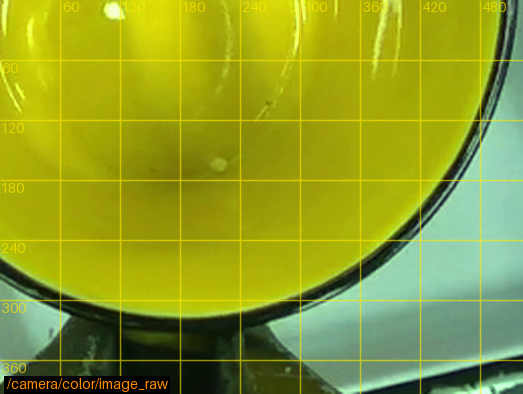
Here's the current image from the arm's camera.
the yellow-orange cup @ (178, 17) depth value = 14.7 cm
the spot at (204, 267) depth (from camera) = 12.2 cm
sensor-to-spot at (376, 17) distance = 13.3 cm
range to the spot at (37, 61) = 14.0 cm
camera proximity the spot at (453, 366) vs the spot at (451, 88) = the spot at (451, 88)
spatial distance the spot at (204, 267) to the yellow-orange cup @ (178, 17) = 5.1 cm
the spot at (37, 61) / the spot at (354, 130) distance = 5.8 cm
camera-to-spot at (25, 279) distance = 10.3 cm
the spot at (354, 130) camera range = 13.3 cm
